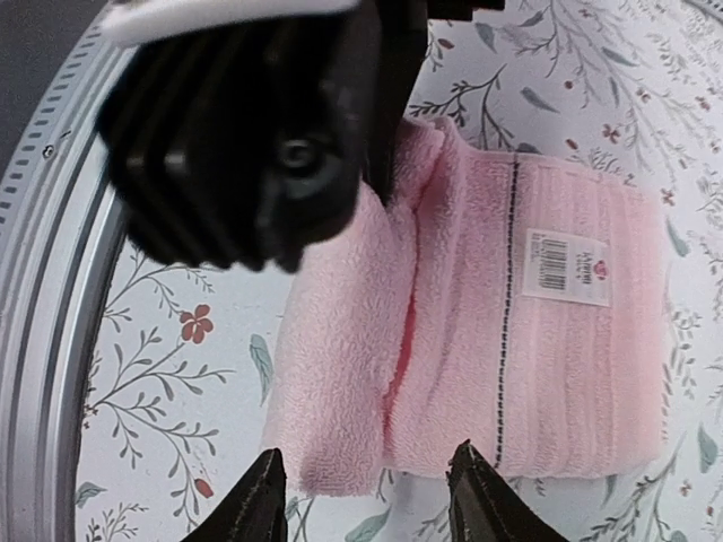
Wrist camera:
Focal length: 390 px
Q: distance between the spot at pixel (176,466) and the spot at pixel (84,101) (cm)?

24.4

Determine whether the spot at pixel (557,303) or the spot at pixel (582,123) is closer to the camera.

spot at pixel (557,303)

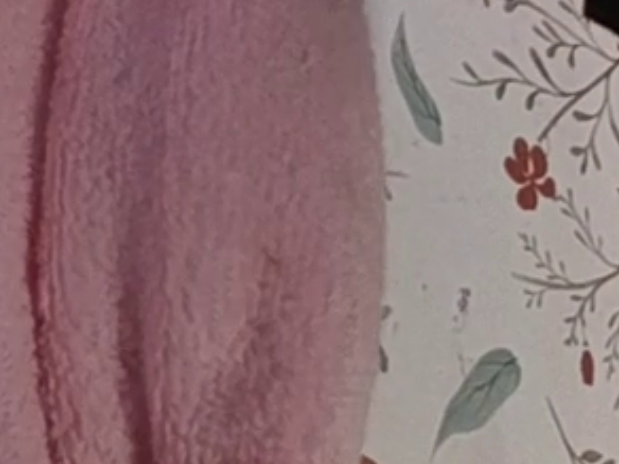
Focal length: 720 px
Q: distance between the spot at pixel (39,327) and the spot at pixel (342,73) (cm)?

5.5

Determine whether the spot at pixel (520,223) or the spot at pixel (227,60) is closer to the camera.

spot at pixel (227,60)

